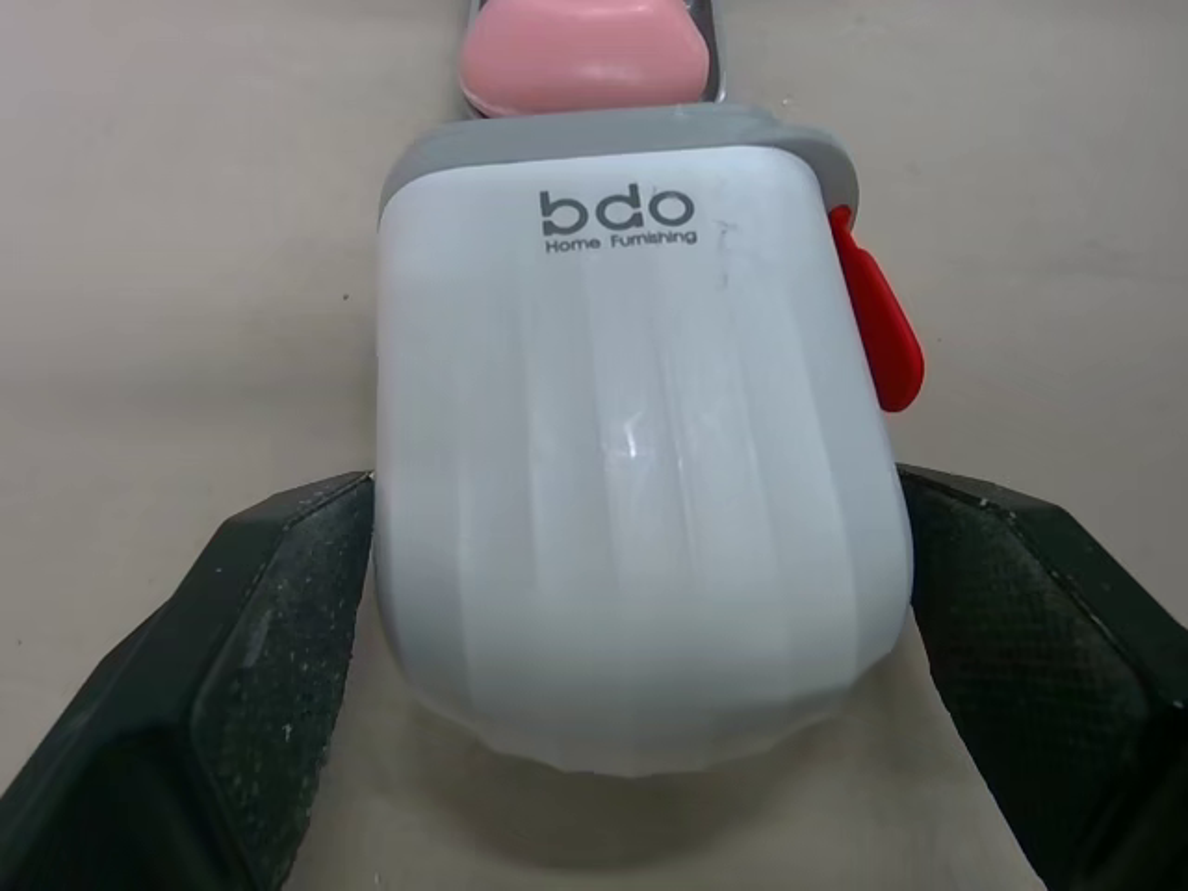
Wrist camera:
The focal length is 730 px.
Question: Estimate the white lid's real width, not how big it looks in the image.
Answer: About 5.7 centimetres

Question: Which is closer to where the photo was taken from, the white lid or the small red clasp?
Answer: The white lid

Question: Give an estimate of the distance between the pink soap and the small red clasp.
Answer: About 7.4 centimetres

